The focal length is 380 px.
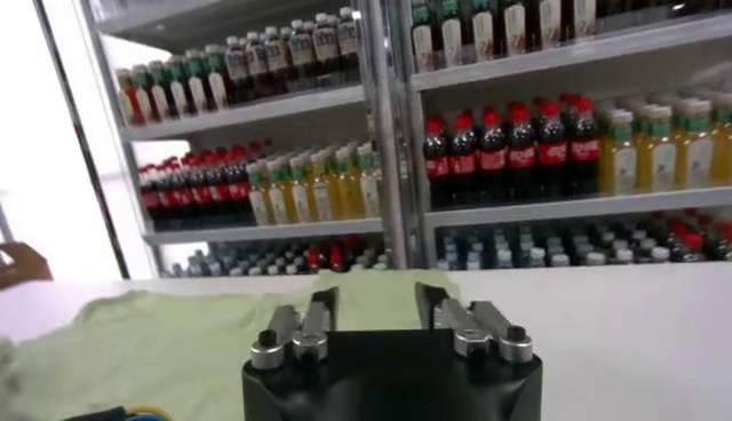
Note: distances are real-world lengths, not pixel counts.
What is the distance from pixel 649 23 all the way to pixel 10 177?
128.81 inches

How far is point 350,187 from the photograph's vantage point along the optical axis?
1.08 meters

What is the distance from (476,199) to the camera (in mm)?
1006

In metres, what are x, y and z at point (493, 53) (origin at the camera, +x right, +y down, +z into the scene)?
(0.304, -0.398, 0.932)

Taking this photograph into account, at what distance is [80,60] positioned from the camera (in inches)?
79.44

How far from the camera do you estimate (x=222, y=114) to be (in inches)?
43.91

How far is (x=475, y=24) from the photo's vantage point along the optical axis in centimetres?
91.3

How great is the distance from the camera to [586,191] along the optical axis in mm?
930

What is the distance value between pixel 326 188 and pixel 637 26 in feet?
2.75

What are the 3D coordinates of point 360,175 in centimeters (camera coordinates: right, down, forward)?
(-2.6, -11.0, 107.0)

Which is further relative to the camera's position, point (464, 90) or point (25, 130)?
point (25, 130)

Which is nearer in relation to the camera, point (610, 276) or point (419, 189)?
point (610, 276)

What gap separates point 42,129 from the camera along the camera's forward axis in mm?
2213

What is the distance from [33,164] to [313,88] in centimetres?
225.5

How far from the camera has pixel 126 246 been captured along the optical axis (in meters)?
2.29

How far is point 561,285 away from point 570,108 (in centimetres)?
66.4

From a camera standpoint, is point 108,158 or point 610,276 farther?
point 108,158

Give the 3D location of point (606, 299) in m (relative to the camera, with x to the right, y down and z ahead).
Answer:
(0.241, 0.086, 0.384)

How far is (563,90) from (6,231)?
3.32m

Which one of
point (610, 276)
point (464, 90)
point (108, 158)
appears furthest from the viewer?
point (108, 158)

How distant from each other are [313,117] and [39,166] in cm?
203.0

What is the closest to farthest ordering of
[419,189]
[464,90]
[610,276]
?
1. [610,276]
2. [419,189]
3. [464,90]

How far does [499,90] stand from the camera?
118.8 cm
